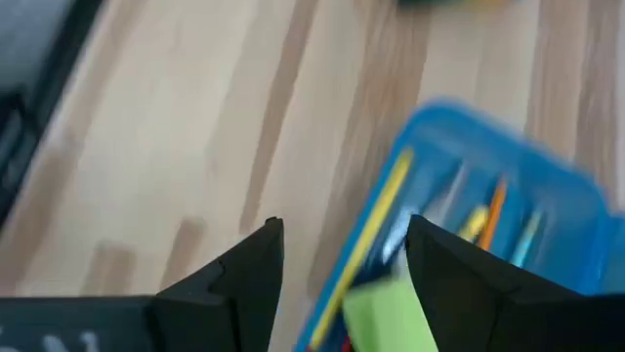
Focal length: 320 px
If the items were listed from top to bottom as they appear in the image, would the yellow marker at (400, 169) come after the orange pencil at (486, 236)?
No
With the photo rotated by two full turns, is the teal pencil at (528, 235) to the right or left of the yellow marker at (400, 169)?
Right
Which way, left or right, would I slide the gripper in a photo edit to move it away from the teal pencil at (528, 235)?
Left
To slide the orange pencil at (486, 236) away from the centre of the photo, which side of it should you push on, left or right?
Left
